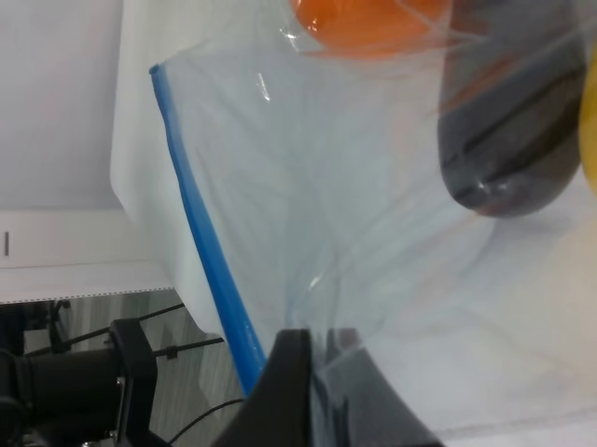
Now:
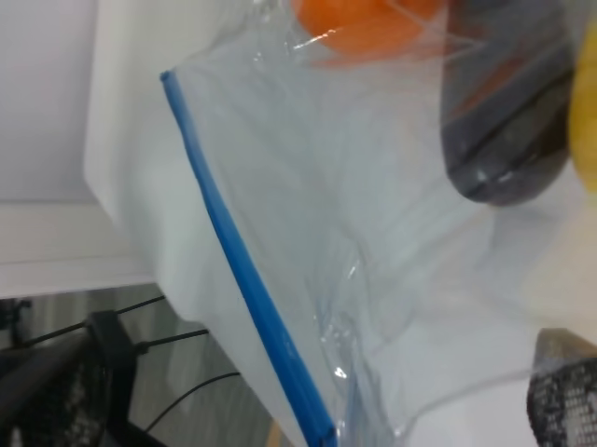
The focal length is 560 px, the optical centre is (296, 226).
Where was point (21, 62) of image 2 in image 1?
[50, 71]
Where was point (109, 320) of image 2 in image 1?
[131, 327]
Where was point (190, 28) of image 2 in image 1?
[208, 34]
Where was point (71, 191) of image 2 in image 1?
[99, 197]
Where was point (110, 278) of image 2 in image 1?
[141, 283]
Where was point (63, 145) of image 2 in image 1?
[91, 152]
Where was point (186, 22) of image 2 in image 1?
[204, 29]
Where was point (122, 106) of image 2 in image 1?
[145, 113]
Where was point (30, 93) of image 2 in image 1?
[58, 101]
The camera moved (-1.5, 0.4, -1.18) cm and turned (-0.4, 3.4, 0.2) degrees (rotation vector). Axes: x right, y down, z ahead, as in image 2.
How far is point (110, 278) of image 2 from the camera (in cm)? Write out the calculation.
Match in image 1: (141, 283)
Lens distortion: small
Without the rotation = (141, 283) rotated by (0.4, -3.4, -0.2) degrees = (105, 281)
Disparity in x = 105 - 110 = -5 px, too small to triangulate
Estimated depth ≈ 169.3 cm
